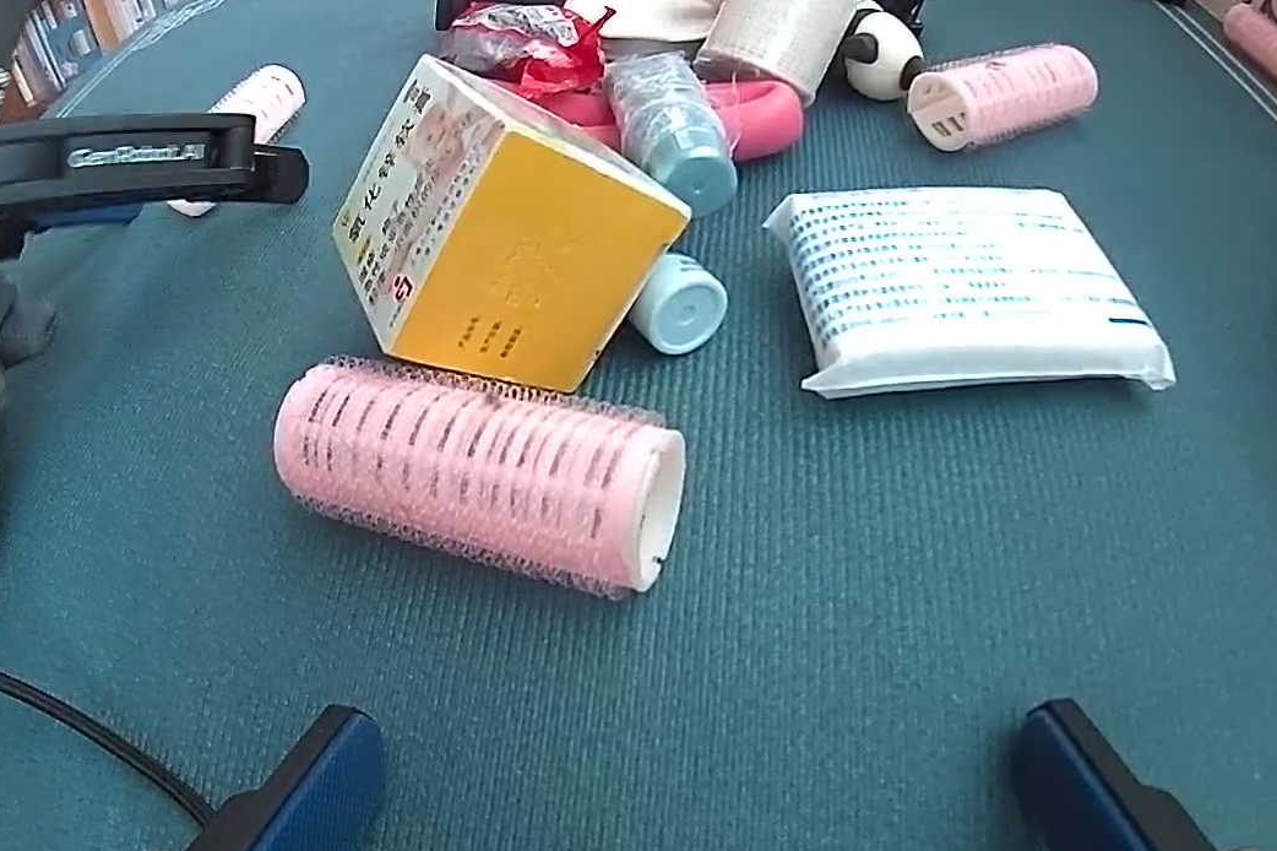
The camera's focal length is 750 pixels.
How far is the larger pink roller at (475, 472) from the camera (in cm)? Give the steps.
Physical span ≈ 2.8 cm
Opposite edges: (456, 555), (496, 383)
Span in the image = √((496 − 456)² + (555 − 383)²) = 177 px
Distance from the camera = focal length × physical span ÷ span in the image = 750 × 2.8 ÷ 177 = 11.9 cm
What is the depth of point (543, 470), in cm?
10.9
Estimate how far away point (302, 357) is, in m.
0.167
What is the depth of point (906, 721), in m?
0.111
